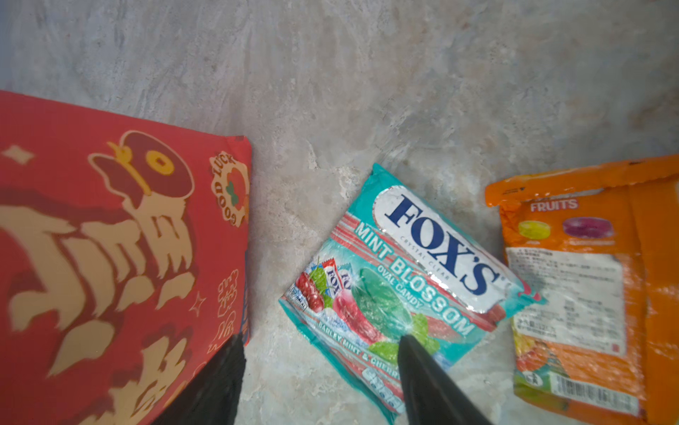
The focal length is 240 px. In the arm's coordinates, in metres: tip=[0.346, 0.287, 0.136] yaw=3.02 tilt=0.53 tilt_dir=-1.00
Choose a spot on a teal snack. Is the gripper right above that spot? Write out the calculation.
Teal snack: at (421, 284)
Where the gripper would land: (362, 273)
Gap right in the picture ≈ 0.042 m
Gap up in the picture ≈ -0.001 m
Picture right, in the arm's axes = (cos(yaw), sin(yaw)) = (cos(3.02), sin(3.02)) = (-0.993, 0.121)
Picture up, in the arm's axes = (-sin(yaw), cos(yaw)) = (-0.121, -0.993)
Move = gap right · picture right + gap up · picture up = 0.042 · (-0.993, 0.121) + (-0.001) · (-0.121, -0.993) = (-0.042, 0.006) m
New position = tip + move = (0.346, 0.287) + (-0.042, 0.006) = (0.304, 0.293) m
Distance to move = √((-0.042)² + 0.006²) = 0.042 m
Lined up (within 0.02 m)? 0.042 ≥ 0.02, so no
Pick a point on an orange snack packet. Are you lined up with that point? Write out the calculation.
Orange snack packet: at (590, 227)
Where the gripper would land: (362, 273)
Gap right in the picture ≈ 0.127 m
Gap up in the picture ≈ 0.040 m
Picture right, in the arm's axes = (cos(yaw), sin(yaw)) = (cos(3.02), sin(3.02)) = (-0.993, 0.121)
Picture up, in the arm's axes = (-sin(yaw), cos(yaw)) = (-0.121, -0.993)
Move = gap right · picture right + gap up · picture up = 0.127 · (-0.993, 0.121) + 0.040 · (-0.121, -0.993) = (-0.131, -0.024) m
New position = tip + move = (0.346, 0.287) + (-0.131, -0.024) = (0.215, 0.263) m
Distance to move = √((-0.131)² + (-0.024)²) = 0.133 m
Lined up (within 0.02 m)? 0.133 ≥ 0.02, so no
